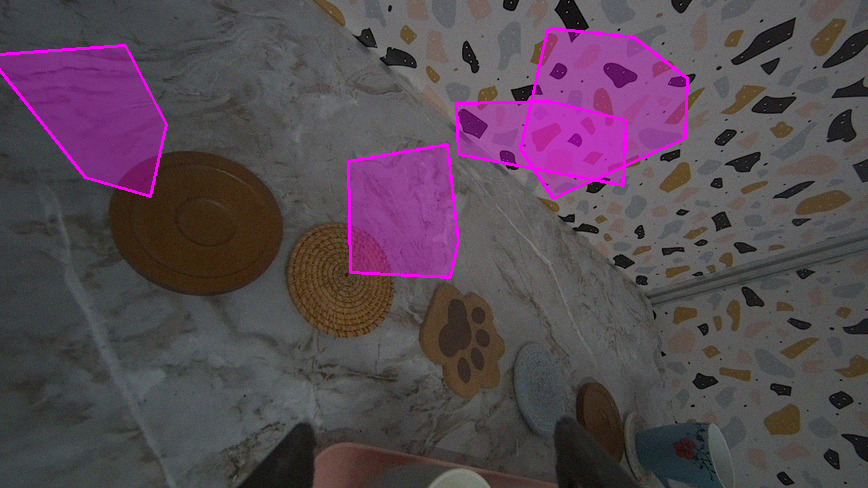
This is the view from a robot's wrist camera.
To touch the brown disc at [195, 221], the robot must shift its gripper 0.179 m to the left, 0.000 m up and 0.174 m forward.
